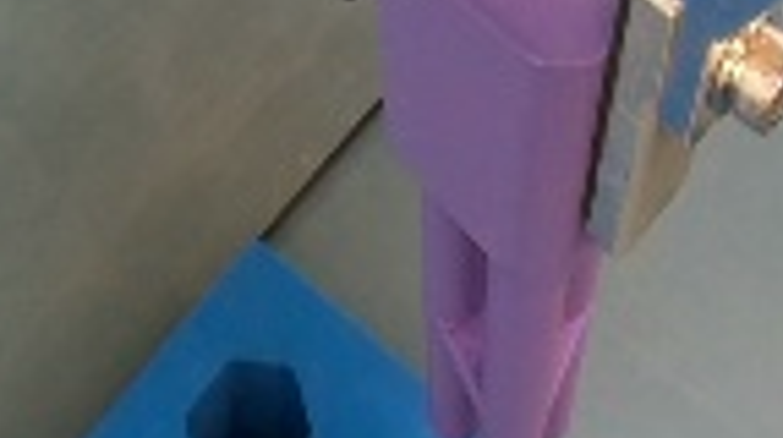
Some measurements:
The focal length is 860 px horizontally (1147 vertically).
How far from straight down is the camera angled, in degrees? 40
